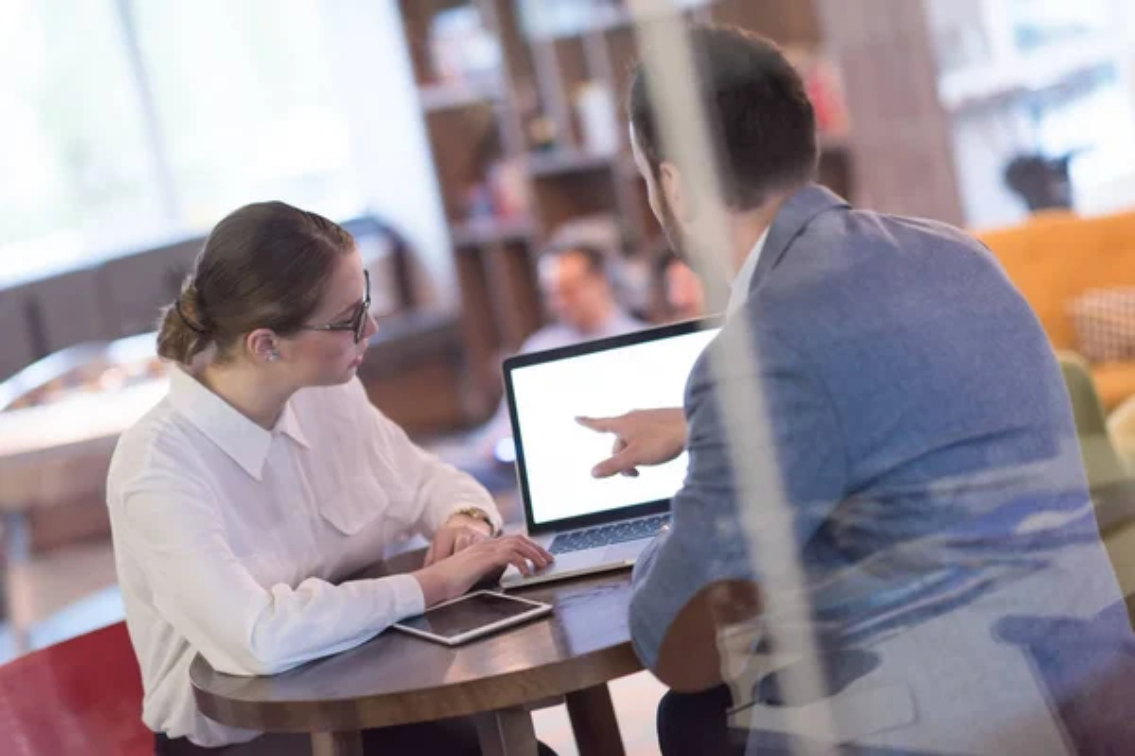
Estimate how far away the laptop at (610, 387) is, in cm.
338.6
